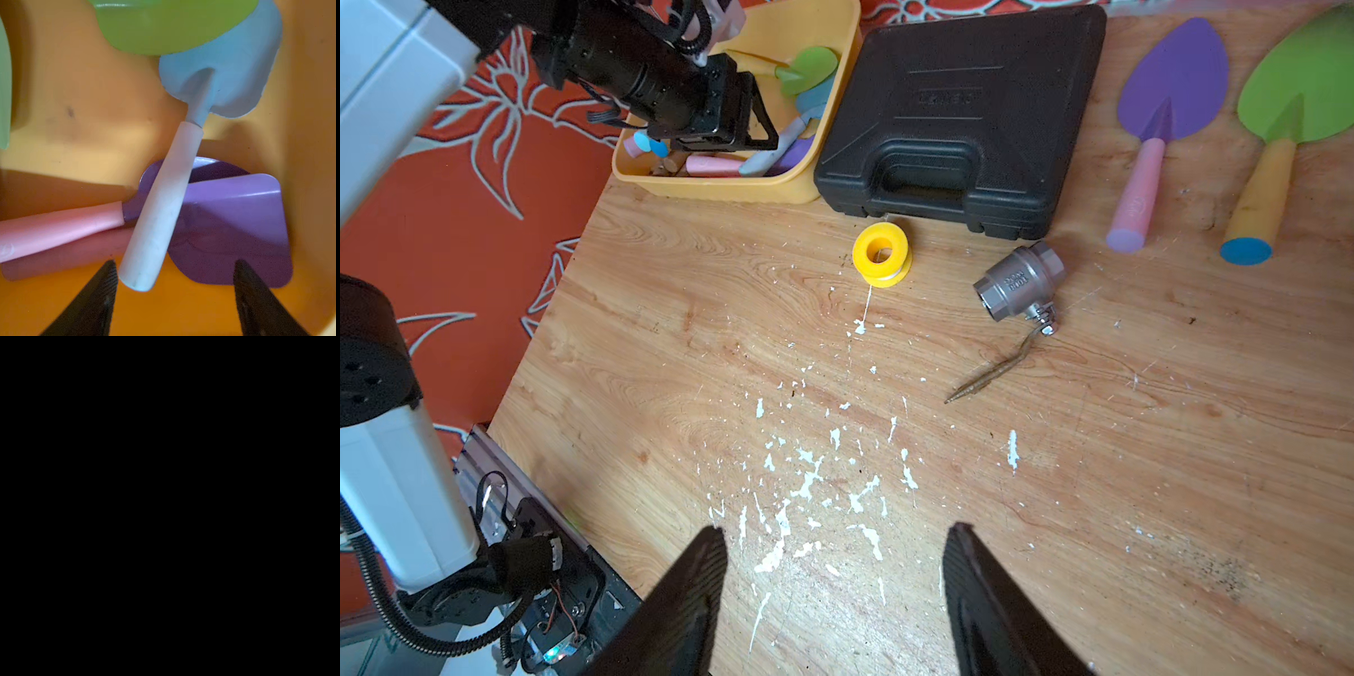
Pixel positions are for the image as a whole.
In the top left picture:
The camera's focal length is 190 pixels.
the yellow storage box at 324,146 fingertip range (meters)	0.10
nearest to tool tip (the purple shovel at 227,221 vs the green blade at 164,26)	purple shovel
